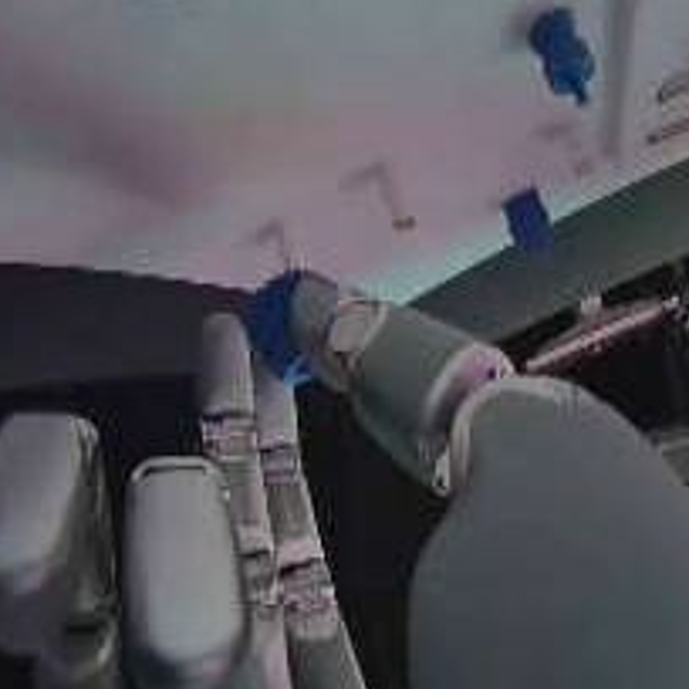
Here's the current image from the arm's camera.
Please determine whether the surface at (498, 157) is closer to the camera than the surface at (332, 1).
No
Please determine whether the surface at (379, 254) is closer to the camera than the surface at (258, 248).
No
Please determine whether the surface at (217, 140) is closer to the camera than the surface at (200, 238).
Yes
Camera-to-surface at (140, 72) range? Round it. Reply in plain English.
In camera coordinates, the surface at (140, 72) has a depth of 9 cm.
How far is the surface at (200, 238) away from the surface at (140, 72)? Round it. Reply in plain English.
Going straight from the surface at (200, 238) to the surface at (140, 72) covers 7 cm.
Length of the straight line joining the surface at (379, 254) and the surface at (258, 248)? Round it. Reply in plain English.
Taking depth into account, the surface at (379, 254) and the surface at (258, 248) are 7 cm apart.
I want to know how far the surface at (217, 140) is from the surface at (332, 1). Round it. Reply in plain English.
A straight line from the surface at (217, 140) to the surface at (332, 1) would be 4 cm long.
